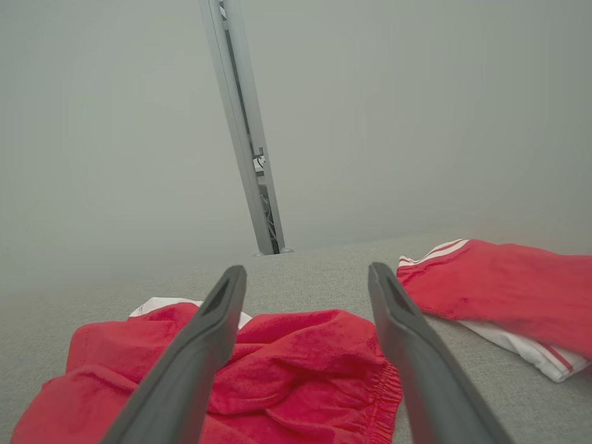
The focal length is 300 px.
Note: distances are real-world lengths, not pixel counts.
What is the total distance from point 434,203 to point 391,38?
0.378 m

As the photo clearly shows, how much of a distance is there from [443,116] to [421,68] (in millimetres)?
112

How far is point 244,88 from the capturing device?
26.08 inches

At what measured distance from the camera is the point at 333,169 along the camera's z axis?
71.7cm

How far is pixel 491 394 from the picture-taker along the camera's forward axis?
208 millimetres

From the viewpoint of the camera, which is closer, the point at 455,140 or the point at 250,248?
the point at 455,140

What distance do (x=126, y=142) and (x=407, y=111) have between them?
644 mm

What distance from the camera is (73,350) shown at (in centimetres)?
27.1

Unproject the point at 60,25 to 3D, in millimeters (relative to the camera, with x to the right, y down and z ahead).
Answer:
(-496, -415, 621)

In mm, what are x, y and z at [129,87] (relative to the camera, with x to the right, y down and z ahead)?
(-367, -296, 664)

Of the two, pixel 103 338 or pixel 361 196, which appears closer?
pixel 103 338

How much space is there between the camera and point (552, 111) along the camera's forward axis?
2.071 ft

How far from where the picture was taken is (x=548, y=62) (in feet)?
1.958

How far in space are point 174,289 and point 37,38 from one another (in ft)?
2.157

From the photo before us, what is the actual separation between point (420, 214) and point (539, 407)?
58.7 centimetres

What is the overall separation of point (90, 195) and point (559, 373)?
913mm

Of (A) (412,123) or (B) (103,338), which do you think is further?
(A) (412,123)

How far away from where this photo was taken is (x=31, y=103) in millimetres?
683

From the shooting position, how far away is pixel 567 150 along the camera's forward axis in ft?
2.159

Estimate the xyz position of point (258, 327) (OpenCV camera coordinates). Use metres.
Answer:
(-0.030, 0.083, 0.240)

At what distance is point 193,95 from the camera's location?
66.6 centimetres
